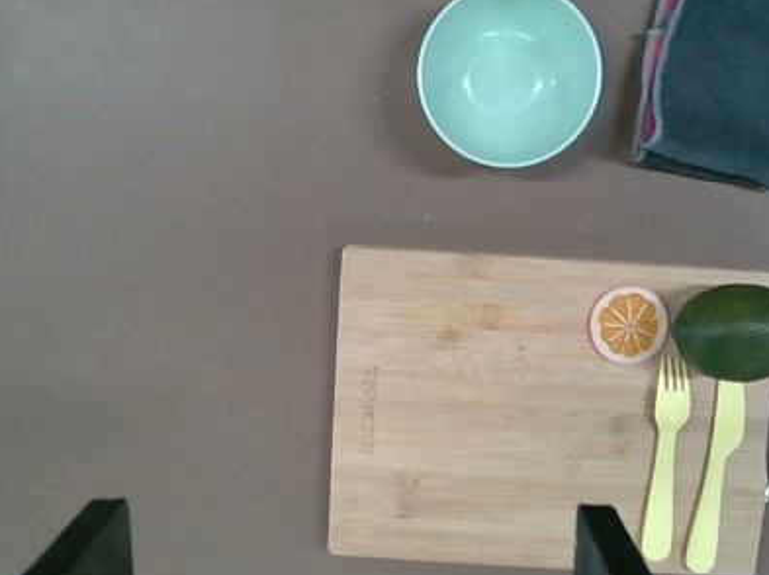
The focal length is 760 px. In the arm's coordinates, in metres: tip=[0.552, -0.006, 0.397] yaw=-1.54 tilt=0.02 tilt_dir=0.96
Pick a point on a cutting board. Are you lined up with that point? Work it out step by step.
Cutting board: at (503, 401)
Spot straight below the gripper: (399, 275)
Error right in the image ≈ 0.075 m
Error up in the image ≈ -0.095 m
Image right, in the arm's axes = (cos(yaw), sin(yaw)) = (cos(-1.54), sin(-1.54)) = (0.031, -1.000)
Image up, in the arm's axes = (-sin(yaw), cos(yaw)) = (1.000, 0.031)
Move = error right · image right + error up · image up = 0.075 · (0.031, -1.000) + (-0.095) · (1.000, 0.031) = (-0.093, -0.078) m
New position = tip + move = (0.552, -0.006) + (-0.093, -0.078) = (0.459, -0.084) m
Distance to move = √((-0.093)² + (-0.078)²) = 0.121 m
Lined up (within 0.02 m)? 0.121 ≥ 0.02, so no
